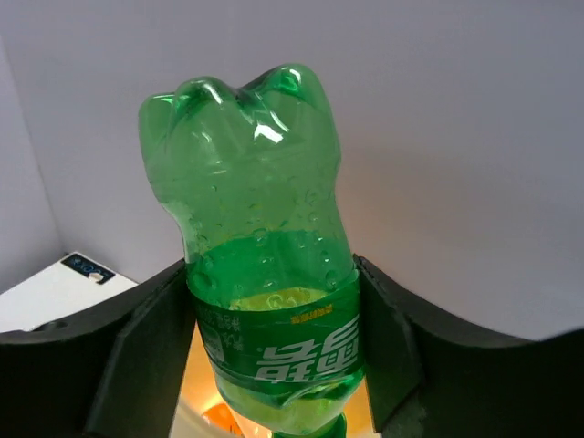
side-to-side offset of the green bottle at (242, 161) from fingertips
Answer in inches.
Answer: 0.3 inches left
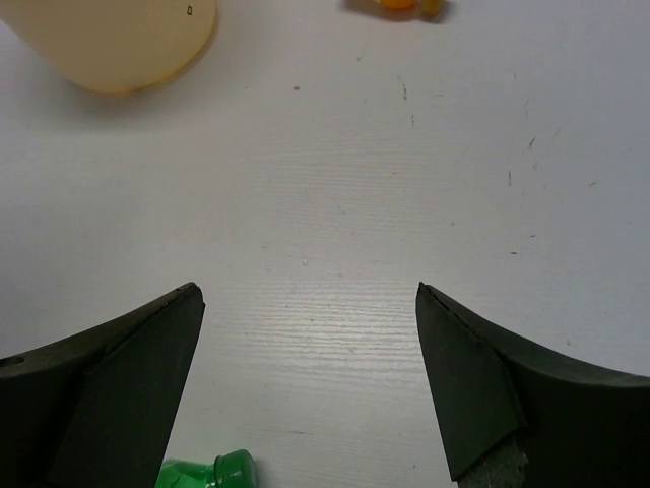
side-to-side offset of the green bottle at (234, 470) from fingertips
Answer in inches.
Answer: 1.9 inches left
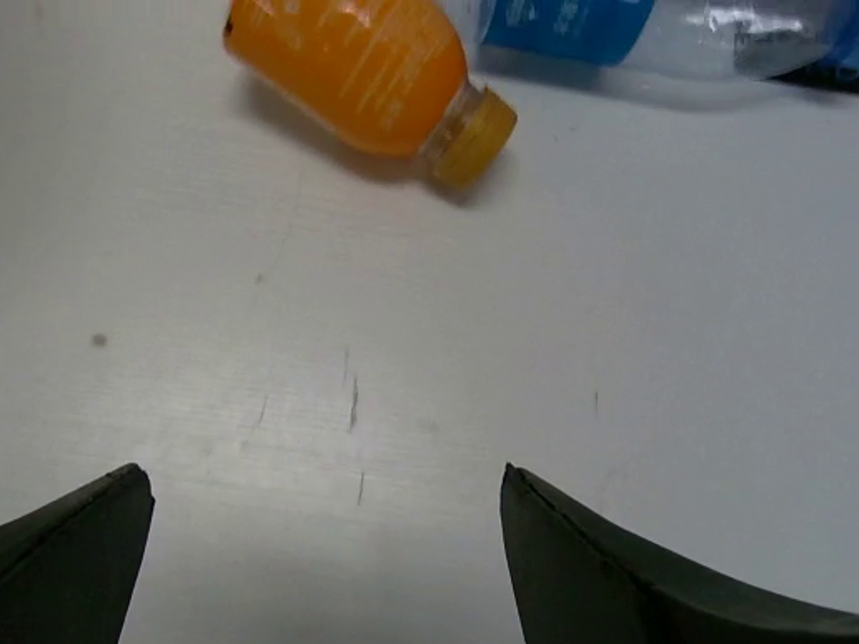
side-to-side offset of the blue label at (596, 32) from fingertips
Answer in inches.
Answer: 4.3 inches right
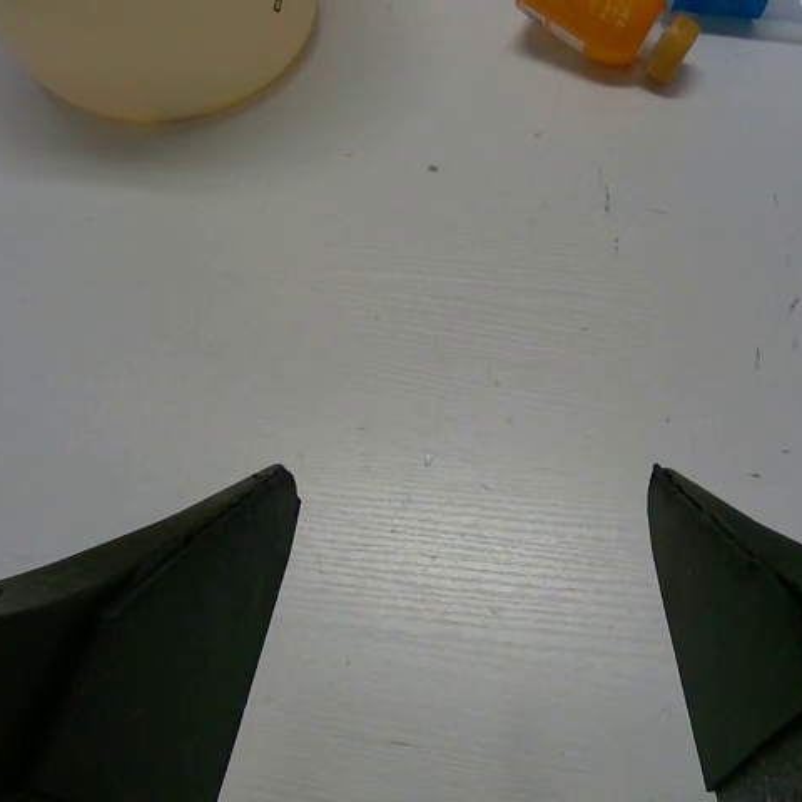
side-to-side offset of the bottle at (615, 32) from fingertips
Answer in inches.
Answer: 3.1 inches right
